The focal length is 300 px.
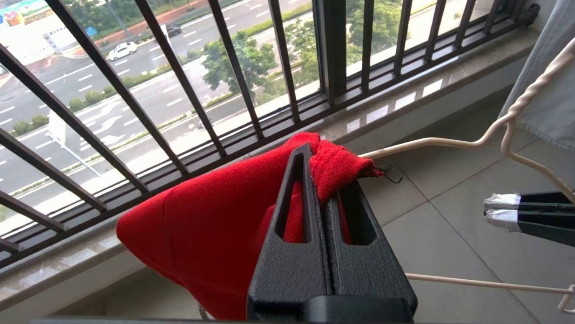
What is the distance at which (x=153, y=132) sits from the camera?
0.796m

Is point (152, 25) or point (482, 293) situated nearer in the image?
point (152, 25)

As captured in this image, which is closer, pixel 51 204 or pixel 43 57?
pixel 43 57

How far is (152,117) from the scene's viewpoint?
0.794m

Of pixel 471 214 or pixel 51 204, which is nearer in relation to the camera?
pixel 51 204

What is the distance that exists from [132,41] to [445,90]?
37.61 inches

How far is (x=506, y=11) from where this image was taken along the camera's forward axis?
109.0 centimetres

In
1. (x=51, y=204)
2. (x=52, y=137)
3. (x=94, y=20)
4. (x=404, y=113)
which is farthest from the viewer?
(x=404, y=113)

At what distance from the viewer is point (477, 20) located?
1.064 metres

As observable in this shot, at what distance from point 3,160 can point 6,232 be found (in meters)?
0.286

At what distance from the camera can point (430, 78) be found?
1.045 m

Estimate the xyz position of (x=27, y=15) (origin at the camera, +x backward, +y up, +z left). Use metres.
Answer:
(-0.533, 0.258, 0.456)

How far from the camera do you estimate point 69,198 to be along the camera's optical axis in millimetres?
881

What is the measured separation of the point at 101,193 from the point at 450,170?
120.5cm

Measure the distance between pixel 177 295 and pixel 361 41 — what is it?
40.80 inches

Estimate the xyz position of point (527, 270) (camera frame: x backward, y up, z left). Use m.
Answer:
(-0.909, -0.332, -0.736)

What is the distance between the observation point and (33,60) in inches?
23.09

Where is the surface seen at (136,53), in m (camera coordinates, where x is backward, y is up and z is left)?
(-0.656, 0.235, 0.327)

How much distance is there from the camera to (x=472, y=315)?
0.867 m

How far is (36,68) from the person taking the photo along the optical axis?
0.599m

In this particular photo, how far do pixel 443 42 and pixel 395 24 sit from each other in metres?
0.233

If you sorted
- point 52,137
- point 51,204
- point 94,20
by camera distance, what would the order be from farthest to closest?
point 51,204
point 52,137
point 94,20

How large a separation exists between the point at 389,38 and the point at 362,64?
120mm
